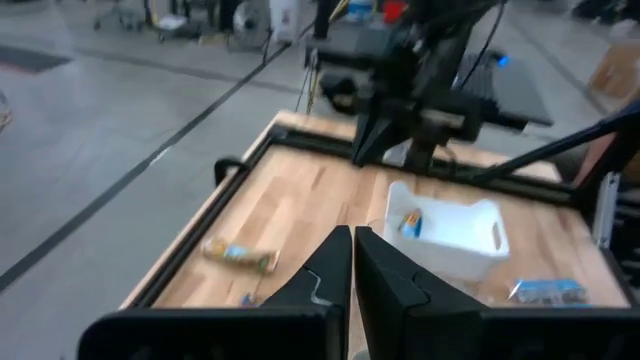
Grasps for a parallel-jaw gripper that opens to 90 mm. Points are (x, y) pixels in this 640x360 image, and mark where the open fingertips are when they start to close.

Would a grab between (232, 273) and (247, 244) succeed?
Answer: Yes

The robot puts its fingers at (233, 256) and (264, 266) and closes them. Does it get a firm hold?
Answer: No

